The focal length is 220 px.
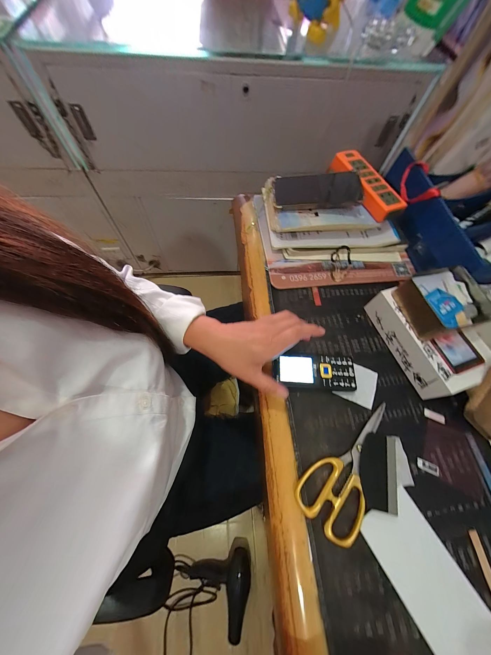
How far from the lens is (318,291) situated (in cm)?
41.7

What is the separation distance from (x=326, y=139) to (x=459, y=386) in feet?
2.76

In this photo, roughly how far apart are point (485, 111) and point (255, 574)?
1386 mm

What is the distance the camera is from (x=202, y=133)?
0.73m

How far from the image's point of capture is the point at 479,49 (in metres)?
0.35

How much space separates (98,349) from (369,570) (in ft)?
1.29

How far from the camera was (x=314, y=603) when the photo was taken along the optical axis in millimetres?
250

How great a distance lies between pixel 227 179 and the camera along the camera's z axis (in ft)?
2.68

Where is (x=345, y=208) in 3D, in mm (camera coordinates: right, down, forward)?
(192, -230, 430)

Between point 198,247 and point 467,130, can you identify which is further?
point 198,247

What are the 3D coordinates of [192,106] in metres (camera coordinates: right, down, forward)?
(-0.152, -0.633, 0.639)

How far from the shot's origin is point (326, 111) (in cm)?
66.5

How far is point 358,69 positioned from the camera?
58.7 cm

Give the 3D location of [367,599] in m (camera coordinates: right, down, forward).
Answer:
(0.139, 0.309, 0.253)

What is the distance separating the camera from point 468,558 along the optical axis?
0.903 ft

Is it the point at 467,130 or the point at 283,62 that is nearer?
the point at 467,130

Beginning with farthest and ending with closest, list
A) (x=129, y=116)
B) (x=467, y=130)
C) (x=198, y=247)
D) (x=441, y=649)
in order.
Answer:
(x=198, y=247) → (x=129, y=116) → (x=467, y=130) → (x=441, y=649)

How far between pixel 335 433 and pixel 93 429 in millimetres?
296

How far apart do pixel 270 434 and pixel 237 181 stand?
0.85 metres

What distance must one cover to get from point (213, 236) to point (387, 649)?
116.4cm

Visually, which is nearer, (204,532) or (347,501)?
(347,501)

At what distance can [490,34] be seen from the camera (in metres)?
0.33

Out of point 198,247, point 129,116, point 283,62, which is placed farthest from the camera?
point 198,247
